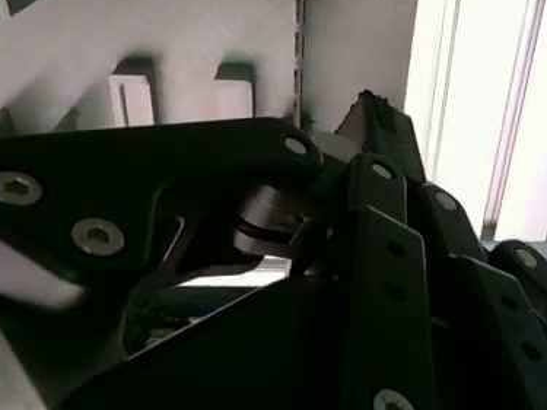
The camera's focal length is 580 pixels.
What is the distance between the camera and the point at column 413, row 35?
0.259 meters

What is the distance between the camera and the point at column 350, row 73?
0.269 meters

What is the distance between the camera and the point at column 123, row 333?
0.083 meters

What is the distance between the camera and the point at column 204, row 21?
0.259 meters

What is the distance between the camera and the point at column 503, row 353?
0.082 meters

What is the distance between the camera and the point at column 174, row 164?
0.098 meters

